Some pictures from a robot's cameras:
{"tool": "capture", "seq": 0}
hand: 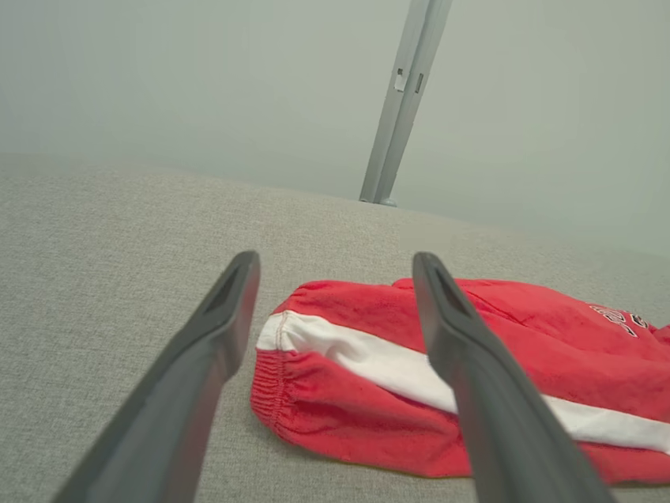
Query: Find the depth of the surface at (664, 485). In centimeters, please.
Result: Roughly 24.0 cm from the viewpoint.
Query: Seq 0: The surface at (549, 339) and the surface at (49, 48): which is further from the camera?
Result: The surface at (49, 48) is deeper.
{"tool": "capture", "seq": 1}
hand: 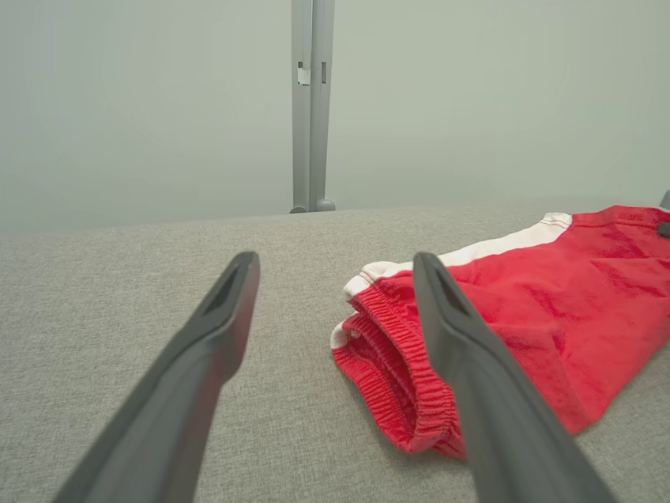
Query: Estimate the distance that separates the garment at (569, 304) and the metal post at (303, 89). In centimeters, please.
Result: approx 54.9 cm
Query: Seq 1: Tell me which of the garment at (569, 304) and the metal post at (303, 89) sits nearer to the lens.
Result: the garment
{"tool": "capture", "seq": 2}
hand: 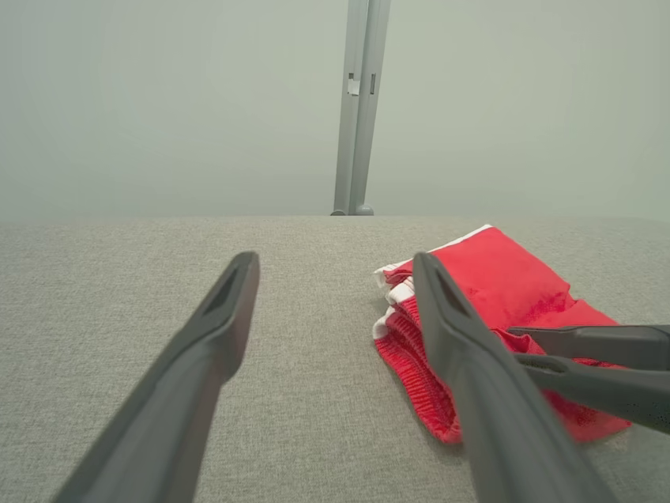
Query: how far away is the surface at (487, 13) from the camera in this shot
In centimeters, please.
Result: 67.1 cm.
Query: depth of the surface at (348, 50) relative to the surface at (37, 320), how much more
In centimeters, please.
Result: 38.4 cm behind.
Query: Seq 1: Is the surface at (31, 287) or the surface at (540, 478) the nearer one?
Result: The surface at (540, 478) is in front.
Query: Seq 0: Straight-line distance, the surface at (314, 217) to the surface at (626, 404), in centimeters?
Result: Somewhere around 30.3 cm.
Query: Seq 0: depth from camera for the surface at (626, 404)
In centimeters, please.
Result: I'd say 23.9 cm.
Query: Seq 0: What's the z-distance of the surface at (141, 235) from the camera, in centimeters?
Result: Estimated at 32.6 cm.
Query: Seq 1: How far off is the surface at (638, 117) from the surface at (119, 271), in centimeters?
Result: My estimate is 110.0 cm.
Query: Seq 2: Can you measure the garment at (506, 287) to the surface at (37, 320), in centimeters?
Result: I'd say 33.7 cm.
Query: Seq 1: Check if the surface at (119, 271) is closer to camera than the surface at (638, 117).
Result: Yes
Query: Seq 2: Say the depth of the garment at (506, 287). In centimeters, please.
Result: About 26.3 cm.
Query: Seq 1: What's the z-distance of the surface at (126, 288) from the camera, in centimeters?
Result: Looks like 30.3 cm.
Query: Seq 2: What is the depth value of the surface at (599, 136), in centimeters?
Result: It's roughly 82.6 cm from the lens.
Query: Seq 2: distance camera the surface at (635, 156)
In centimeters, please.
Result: The surface at (635, 156) sits about 86.5 cm away.
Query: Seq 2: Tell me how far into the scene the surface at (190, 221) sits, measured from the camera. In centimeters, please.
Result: It's about 43.9 cm away.
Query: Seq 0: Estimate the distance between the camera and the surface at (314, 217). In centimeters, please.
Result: It's roughly 42.3 cm from the lens.
